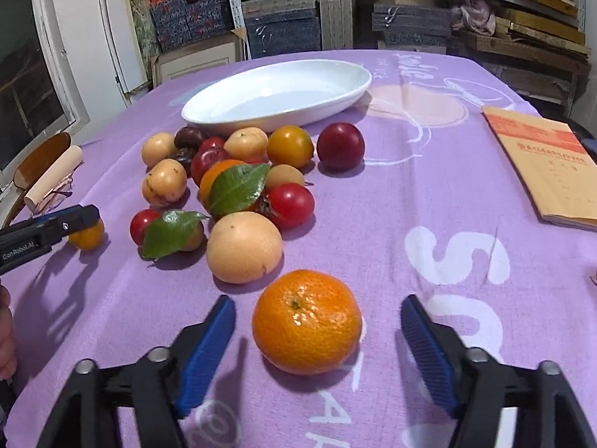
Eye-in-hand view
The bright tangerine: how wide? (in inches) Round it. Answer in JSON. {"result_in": 2}
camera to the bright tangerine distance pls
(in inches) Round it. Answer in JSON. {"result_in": 4}
